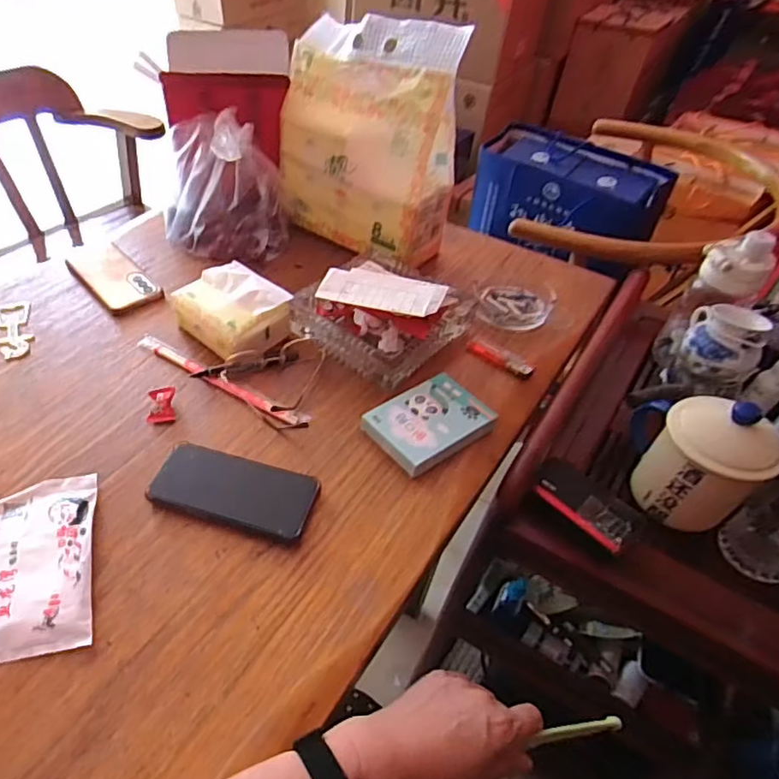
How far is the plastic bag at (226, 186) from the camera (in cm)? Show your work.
Opposite edges: (225, 110), (225, 263)
True span across the line of sight ≈ 22.2 cm
Span in pixels = 263 - 110 = 153 px
Focal length ≈ 570 px
Distance from the camera = focal length × true span / span in pixels = 570 × 22.2 / 153 = 82.7 cm
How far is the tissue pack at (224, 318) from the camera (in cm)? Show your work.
Opposite edges: (169, 299), (293, 299)
True span across the line of sight ≈ 15.5 cm
Span in pixels = 293 - 169 = 124 px
Distance from the camera = focal length × true span / span in pixels = 570 × 15.5 / 124 = 71.2 cm
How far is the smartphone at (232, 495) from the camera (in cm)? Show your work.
Opposite edges: (159, 470), (311, 515)
True span across the line of sight ≈ 15.5 cm
Span in pixels = √((311 - 159)² + (515 - 470)²) = 159 px
Distance from the camera = focal length × true span / span in pixels = 570 × 15.5 / 159 = 55.6 cm
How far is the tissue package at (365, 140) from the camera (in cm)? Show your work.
Opposite edges: (379, 15), (379, 257)
True span across the line of sight ≈ 33.2 cm
Span in pixels = 257 - 15 = 242 px
Distance from the camera = focal length × true span / span in pixels = 570 × 33.2 / 242 = 78.2 cm
